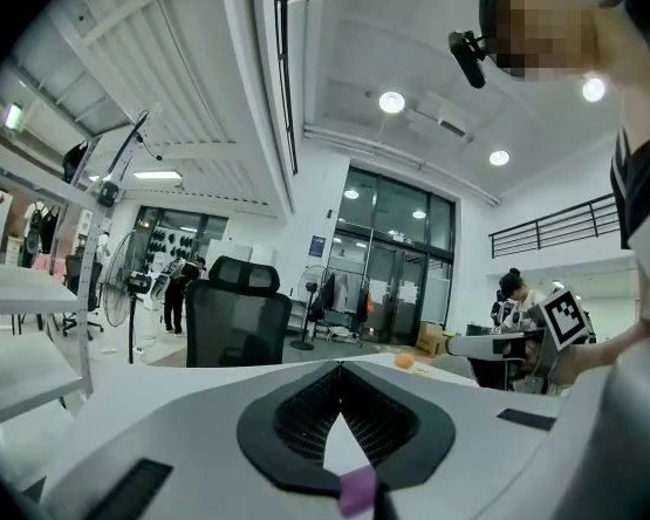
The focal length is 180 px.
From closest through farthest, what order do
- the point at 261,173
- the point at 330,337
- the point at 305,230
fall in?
the point at 261,173
the point at 330,337
the point at 305,230

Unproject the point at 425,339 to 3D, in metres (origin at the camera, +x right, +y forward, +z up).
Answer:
(2.362, 3.528, -1.861)

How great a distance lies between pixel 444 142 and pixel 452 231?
252.5cm

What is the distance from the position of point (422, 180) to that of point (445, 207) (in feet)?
3.790

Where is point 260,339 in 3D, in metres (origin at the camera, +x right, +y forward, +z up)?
(-0.329, 0.817, -0.393)

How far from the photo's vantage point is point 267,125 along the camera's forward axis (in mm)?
1741

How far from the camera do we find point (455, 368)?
0.722m

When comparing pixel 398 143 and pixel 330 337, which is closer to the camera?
pixel 330 337

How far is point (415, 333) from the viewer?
3.935 m

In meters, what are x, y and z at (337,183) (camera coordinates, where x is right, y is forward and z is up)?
(0.317, 4.444, 2.018)

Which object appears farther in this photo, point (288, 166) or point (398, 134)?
point (398, 134)

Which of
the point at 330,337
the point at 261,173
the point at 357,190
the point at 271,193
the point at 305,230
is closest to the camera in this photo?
the point at 261,173

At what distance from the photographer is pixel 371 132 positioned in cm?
422.8

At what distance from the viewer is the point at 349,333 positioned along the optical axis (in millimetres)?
3742

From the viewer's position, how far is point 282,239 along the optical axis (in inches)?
161.06

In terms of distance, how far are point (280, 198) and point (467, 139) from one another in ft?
15.608

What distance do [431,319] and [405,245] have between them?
2081 mm

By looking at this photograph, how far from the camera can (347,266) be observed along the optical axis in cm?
426.6

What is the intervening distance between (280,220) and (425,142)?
170.97 inches

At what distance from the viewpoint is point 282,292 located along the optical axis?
383.9cm

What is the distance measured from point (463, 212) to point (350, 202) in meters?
3.366

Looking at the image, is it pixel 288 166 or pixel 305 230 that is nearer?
pixel 288 166

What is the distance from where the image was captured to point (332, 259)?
4.279m
